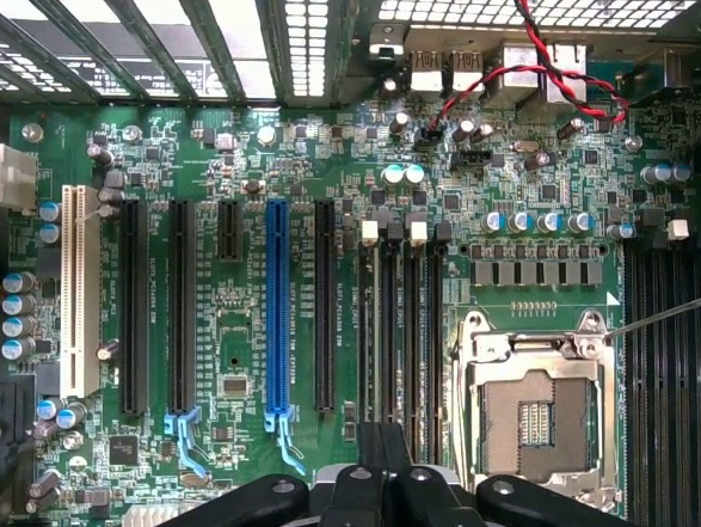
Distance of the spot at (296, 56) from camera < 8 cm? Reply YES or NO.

NO

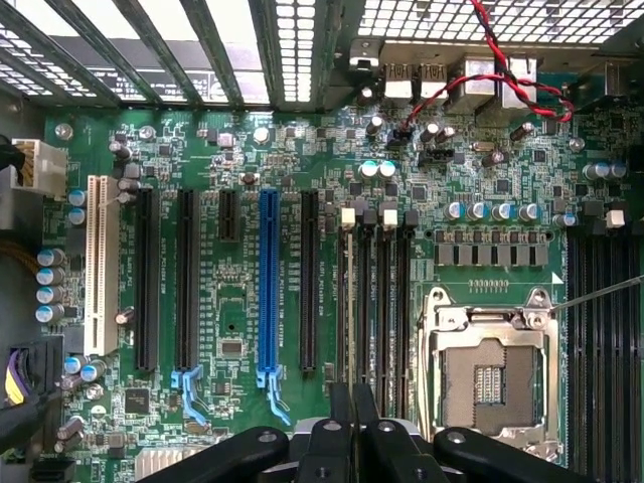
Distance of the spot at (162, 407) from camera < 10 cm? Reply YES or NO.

NO

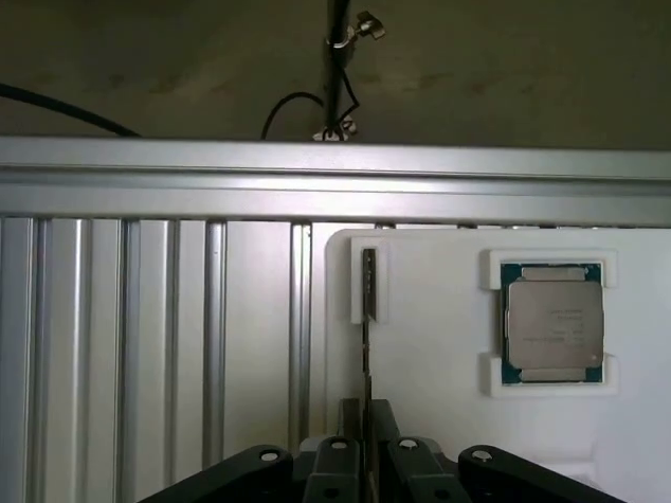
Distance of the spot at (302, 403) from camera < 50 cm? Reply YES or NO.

YES

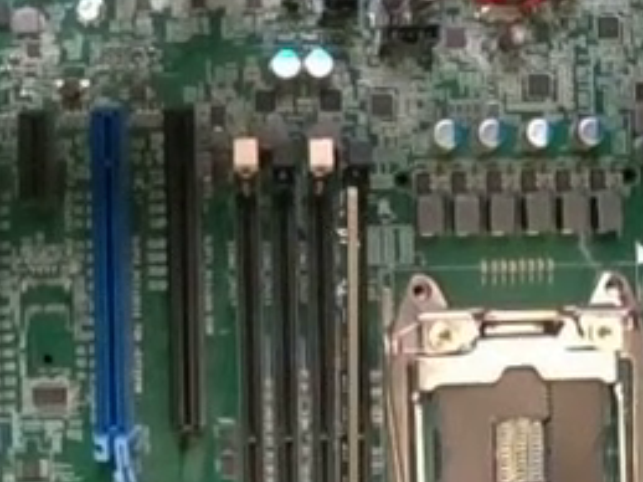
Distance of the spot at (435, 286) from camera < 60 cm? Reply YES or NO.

YES

